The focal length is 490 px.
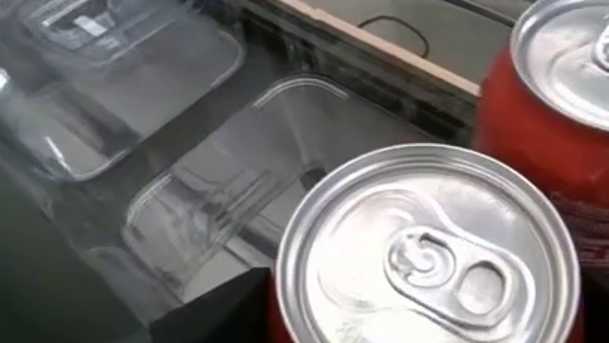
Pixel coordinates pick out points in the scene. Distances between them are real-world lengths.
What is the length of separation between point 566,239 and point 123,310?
209mm

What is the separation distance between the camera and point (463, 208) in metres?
0.090

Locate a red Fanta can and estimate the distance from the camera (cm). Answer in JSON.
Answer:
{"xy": [429, 303], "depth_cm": 7.9}

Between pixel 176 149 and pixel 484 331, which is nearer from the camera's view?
pixel 484 331

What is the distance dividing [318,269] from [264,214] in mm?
168

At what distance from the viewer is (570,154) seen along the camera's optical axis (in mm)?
104

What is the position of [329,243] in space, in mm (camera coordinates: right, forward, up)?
(5, 89, -13)

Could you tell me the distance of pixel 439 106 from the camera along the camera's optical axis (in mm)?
259

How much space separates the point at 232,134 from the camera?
29.1 centimetres

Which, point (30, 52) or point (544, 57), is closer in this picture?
point (544, 57)

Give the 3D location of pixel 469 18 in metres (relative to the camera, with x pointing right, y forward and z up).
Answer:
(0.564, 1.624, 0.522)

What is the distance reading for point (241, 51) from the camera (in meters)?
0.334

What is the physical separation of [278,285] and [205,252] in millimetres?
166

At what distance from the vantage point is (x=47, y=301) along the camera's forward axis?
24.6 centimetres

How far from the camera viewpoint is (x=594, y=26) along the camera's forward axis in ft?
0.382

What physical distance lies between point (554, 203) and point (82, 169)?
10.25 inches

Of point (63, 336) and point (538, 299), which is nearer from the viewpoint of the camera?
point (538, 299)

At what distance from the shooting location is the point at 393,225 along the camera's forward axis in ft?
0.293
